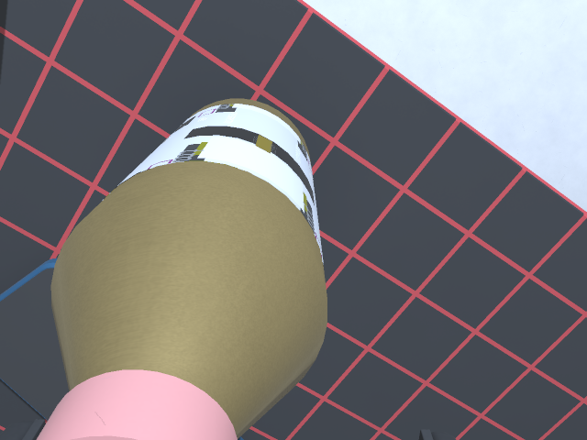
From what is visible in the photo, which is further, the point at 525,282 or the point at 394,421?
the point at 394,421

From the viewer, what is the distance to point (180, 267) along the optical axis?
0.093 metres

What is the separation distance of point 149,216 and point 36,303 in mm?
178

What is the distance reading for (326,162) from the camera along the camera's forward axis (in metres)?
0.229

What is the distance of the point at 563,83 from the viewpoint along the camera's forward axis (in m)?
1.114

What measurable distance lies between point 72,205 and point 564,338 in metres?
0.252

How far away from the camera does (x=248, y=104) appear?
0.206m

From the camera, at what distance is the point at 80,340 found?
9.0 centimetres

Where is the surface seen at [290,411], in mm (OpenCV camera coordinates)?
(-2, 105, 280)

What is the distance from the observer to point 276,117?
0.203 m

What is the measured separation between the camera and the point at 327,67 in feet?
0.702

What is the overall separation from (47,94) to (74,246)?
13.9 cm

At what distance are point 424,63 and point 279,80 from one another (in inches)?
38.12

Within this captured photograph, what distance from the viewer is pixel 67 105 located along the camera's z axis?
0.721 feet

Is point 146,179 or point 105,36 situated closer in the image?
point 146,179

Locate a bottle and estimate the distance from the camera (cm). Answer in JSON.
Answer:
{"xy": [193, 285], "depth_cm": 9.2}

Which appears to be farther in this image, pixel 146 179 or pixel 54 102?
pixel 54 102

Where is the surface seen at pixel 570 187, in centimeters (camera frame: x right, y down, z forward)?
(65.0, -7.6, 120.1)
